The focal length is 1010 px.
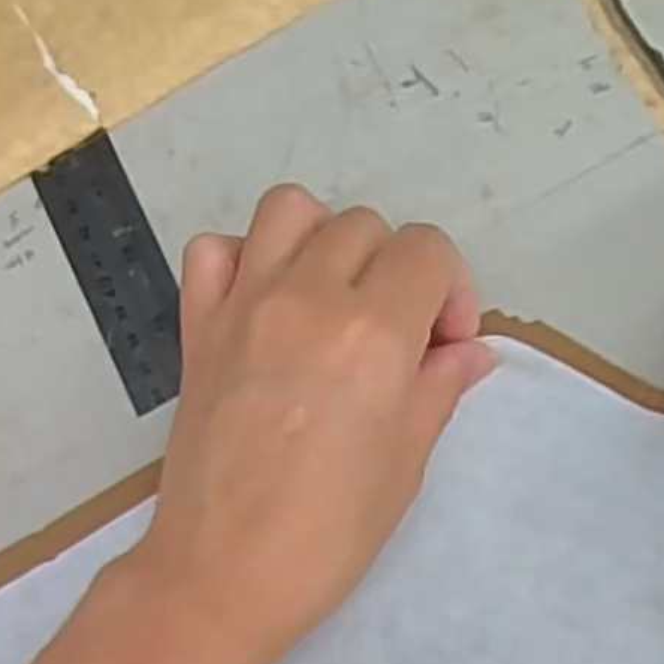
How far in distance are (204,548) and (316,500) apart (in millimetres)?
30

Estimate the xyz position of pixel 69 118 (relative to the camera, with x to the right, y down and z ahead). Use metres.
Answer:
(-0.087, -0.068, 0.339)

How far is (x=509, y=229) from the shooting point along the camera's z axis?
0.332 metres

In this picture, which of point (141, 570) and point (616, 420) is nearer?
point (141, 570)

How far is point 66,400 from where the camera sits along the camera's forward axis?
0.317 meters

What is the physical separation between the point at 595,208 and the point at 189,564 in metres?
0.176

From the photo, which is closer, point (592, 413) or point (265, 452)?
point (265, 452)

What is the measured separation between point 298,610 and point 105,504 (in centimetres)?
9.3

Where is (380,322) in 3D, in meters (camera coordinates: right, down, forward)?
(0.011, -0.001, 0.246)

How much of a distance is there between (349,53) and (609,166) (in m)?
0.090

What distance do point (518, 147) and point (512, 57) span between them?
30mm

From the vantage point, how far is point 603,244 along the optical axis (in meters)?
0.331

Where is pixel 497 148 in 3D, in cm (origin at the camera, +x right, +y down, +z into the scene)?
(5.1, -5.5, 34.1)

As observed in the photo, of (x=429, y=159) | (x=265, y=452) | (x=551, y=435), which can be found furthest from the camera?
(x=429, y=159)

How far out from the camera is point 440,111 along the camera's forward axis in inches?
13.56

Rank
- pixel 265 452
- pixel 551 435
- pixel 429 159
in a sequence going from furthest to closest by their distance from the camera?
pixel 429 159 > pixel 551 435 > pixel 265 452

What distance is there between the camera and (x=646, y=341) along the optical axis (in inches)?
12.66

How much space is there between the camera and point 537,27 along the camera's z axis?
351 millimetres

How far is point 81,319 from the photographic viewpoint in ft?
1.067

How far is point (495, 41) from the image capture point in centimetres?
35.0

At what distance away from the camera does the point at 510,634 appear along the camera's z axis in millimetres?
291

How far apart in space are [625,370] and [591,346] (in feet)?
0.041
